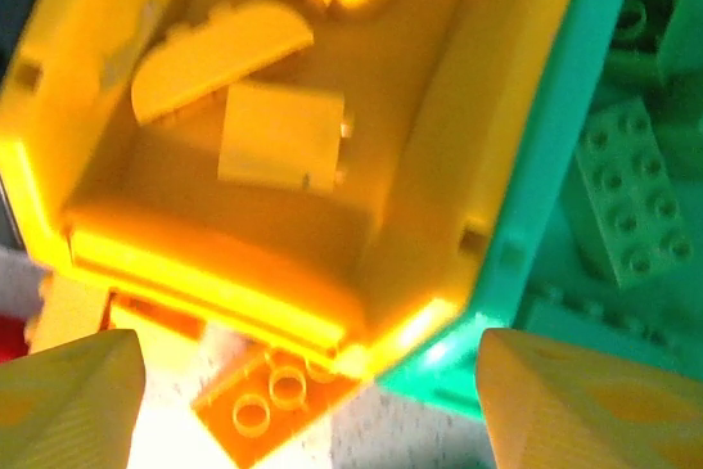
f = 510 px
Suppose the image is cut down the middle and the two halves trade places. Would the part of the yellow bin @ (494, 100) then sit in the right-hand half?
no
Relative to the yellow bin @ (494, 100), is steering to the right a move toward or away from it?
toward
